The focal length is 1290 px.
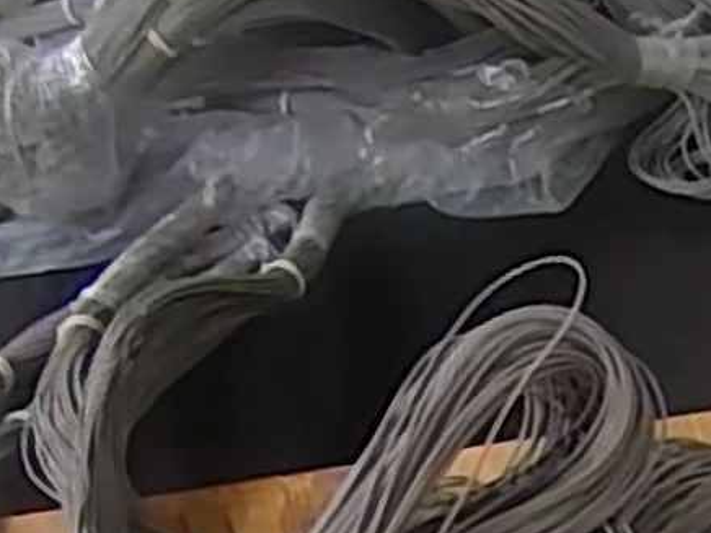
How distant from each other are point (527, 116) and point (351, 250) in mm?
128

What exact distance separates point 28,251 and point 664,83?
37.2 centimetres

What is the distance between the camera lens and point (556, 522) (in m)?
0.459

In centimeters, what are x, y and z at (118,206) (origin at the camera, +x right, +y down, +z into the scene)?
(-13.7, -3.5, 75.2)

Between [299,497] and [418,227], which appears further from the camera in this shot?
[418,227]

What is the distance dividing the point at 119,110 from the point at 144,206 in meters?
0.061

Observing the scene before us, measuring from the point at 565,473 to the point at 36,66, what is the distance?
38.9 cm

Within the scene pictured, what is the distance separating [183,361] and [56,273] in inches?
6.22

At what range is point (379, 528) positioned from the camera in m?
0.451

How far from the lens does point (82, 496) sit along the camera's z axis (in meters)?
0.524

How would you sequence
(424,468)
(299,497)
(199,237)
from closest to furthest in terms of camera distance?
(424,468)
(299,497)
(199,237)

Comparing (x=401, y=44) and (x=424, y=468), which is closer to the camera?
(x=424, y=468)

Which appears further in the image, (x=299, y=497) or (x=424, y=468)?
(x=299, y=497)

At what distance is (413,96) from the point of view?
0.744 meters

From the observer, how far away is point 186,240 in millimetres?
704

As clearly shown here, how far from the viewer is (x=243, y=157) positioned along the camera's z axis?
744 mm

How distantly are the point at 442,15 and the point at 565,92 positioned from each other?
0.268 ft

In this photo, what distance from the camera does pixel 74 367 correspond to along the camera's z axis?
0.614m

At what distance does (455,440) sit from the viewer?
45.9 centimetres

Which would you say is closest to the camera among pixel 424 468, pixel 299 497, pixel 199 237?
pixel 424 468

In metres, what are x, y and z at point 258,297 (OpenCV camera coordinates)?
(-0.046, 0.015, 0.625)

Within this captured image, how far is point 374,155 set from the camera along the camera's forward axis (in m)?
0.752

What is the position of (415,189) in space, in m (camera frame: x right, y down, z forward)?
(0.035, -0.045, 0.757)
